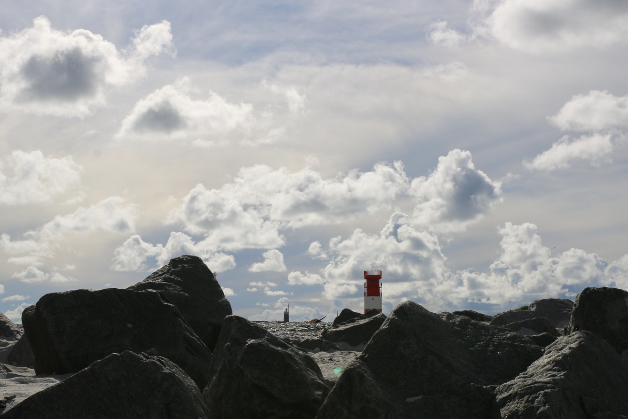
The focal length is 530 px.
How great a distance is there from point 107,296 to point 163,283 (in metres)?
2.92

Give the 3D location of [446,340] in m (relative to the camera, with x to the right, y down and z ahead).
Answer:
(1.61, 1.59, 6.48)

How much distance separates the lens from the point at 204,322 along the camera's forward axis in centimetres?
1132

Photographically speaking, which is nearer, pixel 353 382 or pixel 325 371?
pixel 353 382

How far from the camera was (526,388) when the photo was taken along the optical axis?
5471 mm

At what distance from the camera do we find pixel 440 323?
675cm

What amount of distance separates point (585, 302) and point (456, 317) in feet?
14.2

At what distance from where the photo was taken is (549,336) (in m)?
8.25

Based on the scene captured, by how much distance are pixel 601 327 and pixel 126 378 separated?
27.8 feet

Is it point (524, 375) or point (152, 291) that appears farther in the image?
point (152, 291)

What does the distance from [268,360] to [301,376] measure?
0.44 metres

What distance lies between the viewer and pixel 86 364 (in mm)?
8164

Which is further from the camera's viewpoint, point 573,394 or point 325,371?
point 325,371

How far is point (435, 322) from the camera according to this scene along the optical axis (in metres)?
6.65

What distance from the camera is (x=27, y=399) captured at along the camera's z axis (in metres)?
5.11

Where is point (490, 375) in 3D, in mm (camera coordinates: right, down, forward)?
(2064, 1949, 6256)

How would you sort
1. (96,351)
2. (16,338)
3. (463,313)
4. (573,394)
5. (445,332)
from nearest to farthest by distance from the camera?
1. (573,394)
2. (445,332)
3. (96,351)
4. (463,313)
5. (16,338)

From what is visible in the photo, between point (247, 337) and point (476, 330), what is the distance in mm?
2999

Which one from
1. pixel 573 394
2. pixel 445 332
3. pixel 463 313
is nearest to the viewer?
pixel 573 394

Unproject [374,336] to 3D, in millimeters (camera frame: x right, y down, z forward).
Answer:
(708, 1499, 6261)

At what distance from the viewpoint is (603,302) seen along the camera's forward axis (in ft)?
32.7

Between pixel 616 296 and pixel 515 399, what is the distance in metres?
5.76

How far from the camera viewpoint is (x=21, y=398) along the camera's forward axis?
19.6ft
